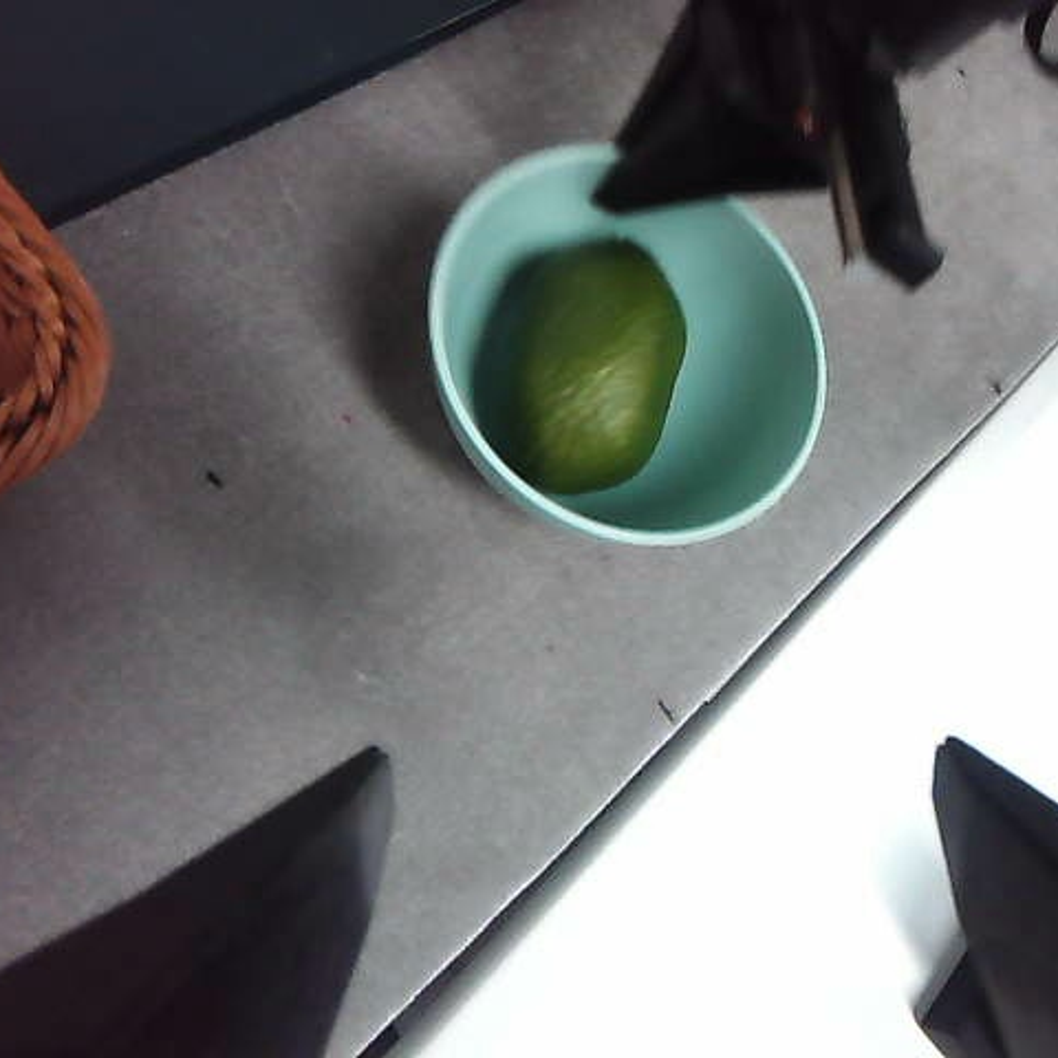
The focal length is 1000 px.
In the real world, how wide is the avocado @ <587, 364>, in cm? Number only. 5.4
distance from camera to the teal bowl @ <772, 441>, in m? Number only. 0.325
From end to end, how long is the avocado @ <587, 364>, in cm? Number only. 7.9
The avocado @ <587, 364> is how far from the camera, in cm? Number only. 29.7
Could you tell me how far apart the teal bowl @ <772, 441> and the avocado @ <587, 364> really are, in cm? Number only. 6.7
